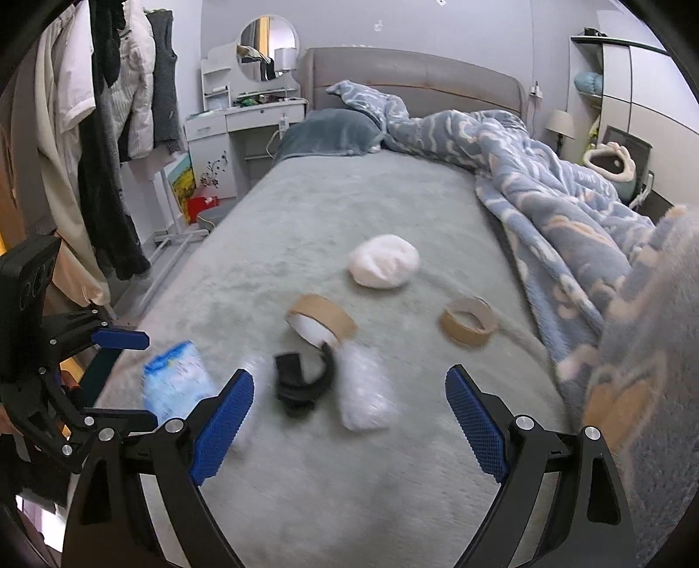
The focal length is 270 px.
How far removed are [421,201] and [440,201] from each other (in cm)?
4.3

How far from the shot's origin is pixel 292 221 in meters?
0.417

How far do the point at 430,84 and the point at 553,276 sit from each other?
5.546 ft

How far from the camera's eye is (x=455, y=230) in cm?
40.2

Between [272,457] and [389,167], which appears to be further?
[389,167]

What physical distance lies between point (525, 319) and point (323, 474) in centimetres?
24.7

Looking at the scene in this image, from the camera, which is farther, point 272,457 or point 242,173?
point 242,173

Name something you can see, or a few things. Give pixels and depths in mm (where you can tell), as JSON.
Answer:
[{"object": "pillow", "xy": [328, 131], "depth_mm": 892}, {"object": "white dressing table", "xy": [245, 118], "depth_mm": 1260}, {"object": "tissue pack", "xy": [175, 384], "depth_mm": 164}, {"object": "rumpled blue blanket", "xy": [546, 183]}, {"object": "plastic wrap", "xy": [363, 393], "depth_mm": 156}]

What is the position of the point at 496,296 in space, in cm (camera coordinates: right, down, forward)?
(16.9, 0.2, 27.5)

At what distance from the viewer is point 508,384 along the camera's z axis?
0.607 feet

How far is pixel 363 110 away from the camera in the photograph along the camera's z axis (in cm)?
99.2

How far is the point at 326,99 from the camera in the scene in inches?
51.01

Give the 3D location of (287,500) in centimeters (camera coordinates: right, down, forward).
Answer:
(-3.7, 12.5, 12.4)

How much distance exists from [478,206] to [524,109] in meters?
1.720

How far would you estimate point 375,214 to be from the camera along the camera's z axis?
0.439m

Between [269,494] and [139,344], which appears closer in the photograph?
[269,494]

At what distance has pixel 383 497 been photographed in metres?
0.127

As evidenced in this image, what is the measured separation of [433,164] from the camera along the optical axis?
798 mm
